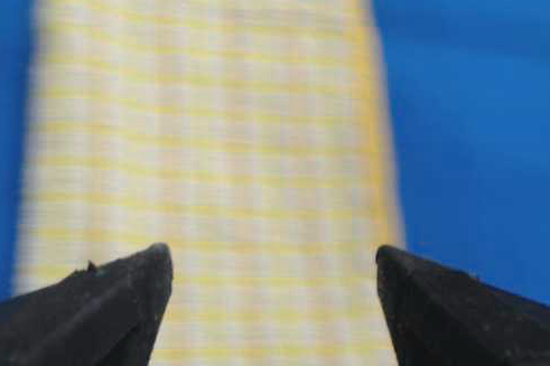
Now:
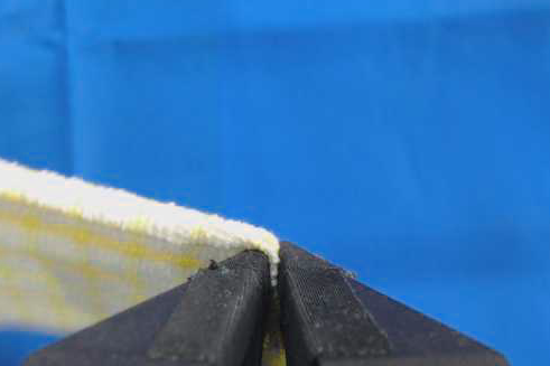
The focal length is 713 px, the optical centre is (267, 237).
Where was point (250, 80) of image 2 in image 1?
out of view
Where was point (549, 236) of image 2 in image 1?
out of view
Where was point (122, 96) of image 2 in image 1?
out of view
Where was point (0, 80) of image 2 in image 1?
out of view
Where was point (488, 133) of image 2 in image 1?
out of view
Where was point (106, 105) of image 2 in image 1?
out of view
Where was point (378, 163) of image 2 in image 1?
out of view
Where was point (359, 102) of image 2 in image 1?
out of view
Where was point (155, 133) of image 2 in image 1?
out of view
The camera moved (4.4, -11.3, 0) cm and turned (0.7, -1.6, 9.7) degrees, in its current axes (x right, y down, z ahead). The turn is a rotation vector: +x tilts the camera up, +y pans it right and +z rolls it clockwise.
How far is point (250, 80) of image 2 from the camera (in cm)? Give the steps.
Match in image 1: out of view, so can't triangulate
Estimated depth ≈ 33.9 cm
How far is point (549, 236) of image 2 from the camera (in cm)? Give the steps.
Match in image 1: out of view, so can't triangulate
Estimated depth ≈ 33.5 cm
